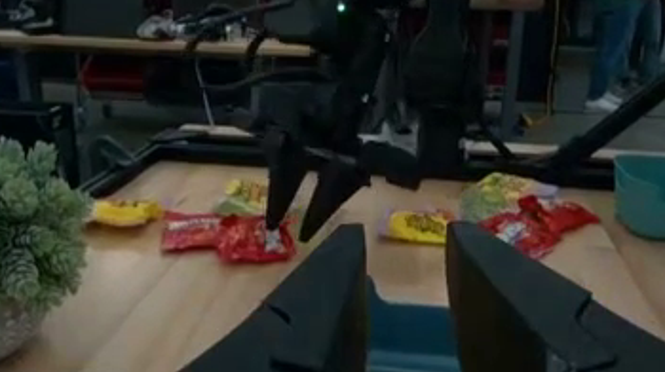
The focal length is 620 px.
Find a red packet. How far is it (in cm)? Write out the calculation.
Position in the image: (249, 245)
Edges: (219, 239), (293, 239)
Size in pixels = 293 − 219 = 74 px
Actual size ≈ 6.8 cm
Depth = focal length × actual size ÷ size in pixels = 620 × 6.8 ÷ 74 = 57.0 cm
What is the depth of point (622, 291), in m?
0.500
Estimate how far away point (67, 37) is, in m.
2.678
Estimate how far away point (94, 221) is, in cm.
58.3
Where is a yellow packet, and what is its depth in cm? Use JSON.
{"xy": [122, 215], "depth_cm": 58.2}
